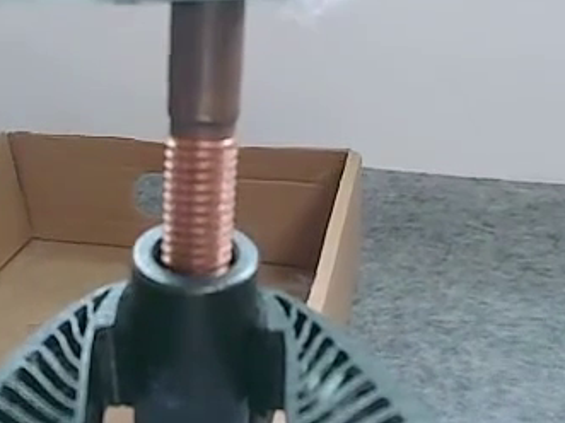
The black sleeve at 190,352 and pixel 518,190 sit about 14.6 inches from each other.
The camera is separated from pixel 267,328 by 4.4 inches.
Measured from the camera, the black sleeve at 190,352 is 4.2 inches away.
Seen from the camera, pixel 250,174 lies at a depth of 15.0 inches.
Pixel 518,190 is at a depth of 17.5 inches.
The distance from the camera to pixel 128,370 comes out to 4.4 inches.
Checking pixel 504,299 against pixel 509,48, the one with less depth is pixel 504,299.
